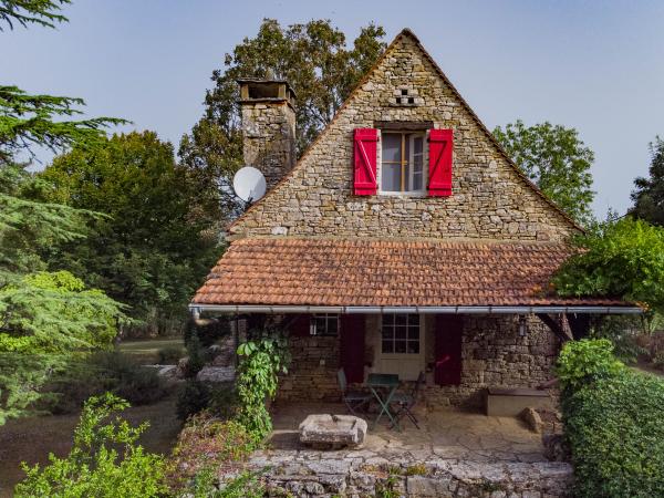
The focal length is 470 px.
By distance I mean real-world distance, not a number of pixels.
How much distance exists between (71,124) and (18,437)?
754cm

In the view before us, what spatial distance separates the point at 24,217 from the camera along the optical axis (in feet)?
25.6

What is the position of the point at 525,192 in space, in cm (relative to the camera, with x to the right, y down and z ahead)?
(383, -113, 934)

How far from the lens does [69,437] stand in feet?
34.4

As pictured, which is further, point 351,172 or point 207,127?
point 207,127

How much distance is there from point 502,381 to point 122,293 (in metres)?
14.8

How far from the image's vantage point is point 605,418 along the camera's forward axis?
5887 mm

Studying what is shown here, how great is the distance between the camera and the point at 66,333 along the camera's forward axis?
820cm

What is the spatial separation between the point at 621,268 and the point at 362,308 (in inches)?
160

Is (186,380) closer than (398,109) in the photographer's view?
No

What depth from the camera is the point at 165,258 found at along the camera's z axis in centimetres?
1834

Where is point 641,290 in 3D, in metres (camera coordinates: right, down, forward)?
(4.57, 0.61, 6.96)

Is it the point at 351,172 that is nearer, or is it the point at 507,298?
the point at 507,298

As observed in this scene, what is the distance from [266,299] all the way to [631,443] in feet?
16.9

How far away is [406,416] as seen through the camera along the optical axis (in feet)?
29.0

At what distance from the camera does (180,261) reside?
19500 mm

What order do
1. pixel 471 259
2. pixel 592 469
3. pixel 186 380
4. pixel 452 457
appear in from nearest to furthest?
pixel 592 469
pixel 452 457
pixel 471 259
pixel 186 380

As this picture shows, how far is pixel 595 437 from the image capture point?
18.9 ft

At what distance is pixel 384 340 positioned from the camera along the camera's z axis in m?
9.55

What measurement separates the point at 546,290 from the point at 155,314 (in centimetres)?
2252

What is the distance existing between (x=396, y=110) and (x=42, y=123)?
619 centimetres

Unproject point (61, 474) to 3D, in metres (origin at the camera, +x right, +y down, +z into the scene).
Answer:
(-2.96, 2.46, 5.15)

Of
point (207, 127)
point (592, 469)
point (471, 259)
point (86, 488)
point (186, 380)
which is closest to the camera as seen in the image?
point (86, 488)
